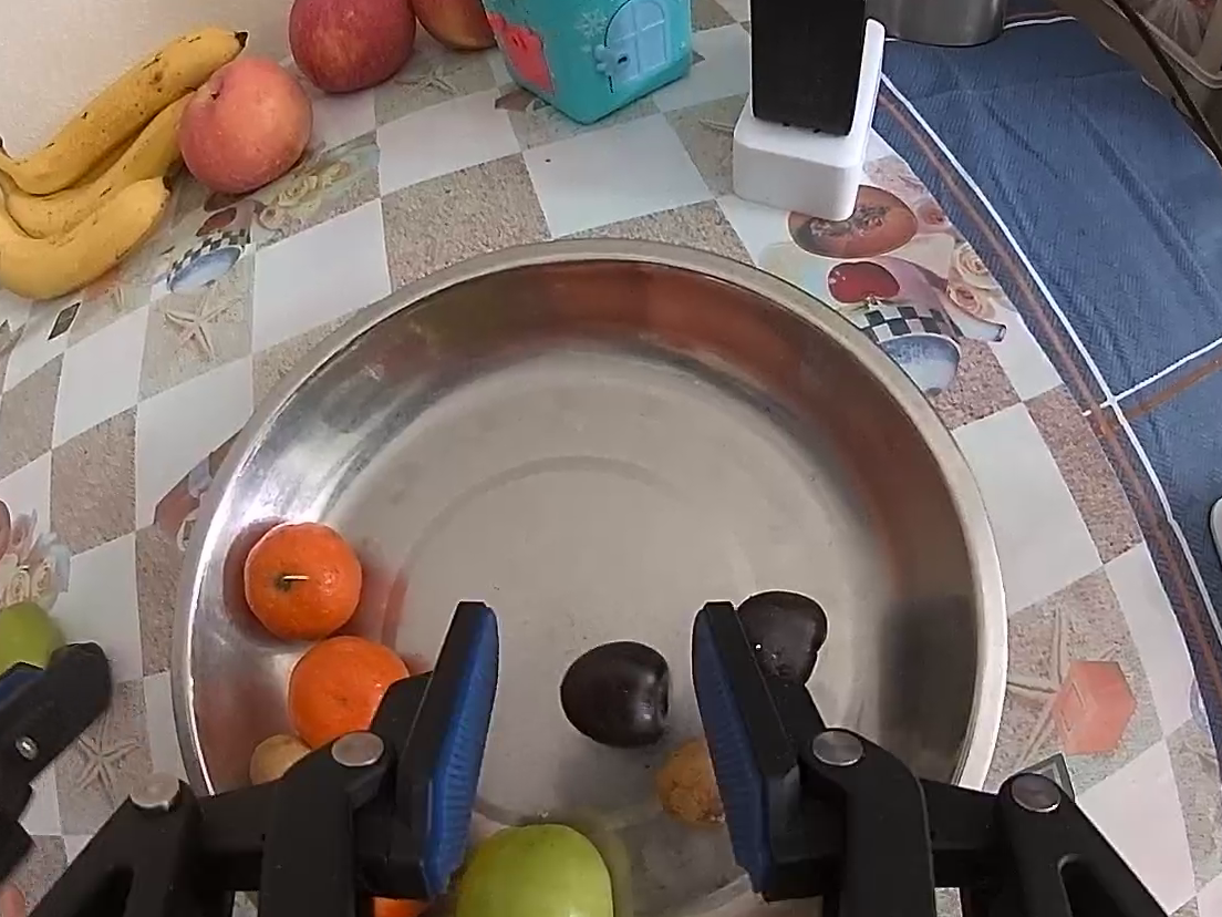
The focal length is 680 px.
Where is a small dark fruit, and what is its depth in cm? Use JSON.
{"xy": [620, 683], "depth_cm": 16.4}
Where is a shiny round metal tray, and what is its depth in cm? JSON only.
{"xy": [594, 439], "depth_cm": 21.9}
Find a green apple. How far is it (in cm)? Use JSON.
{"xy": [534, 894], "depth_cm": 13.3}
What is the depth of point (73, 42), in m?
0.30
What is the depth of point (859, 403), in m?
0.18
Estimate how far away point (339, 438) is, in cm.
22.0
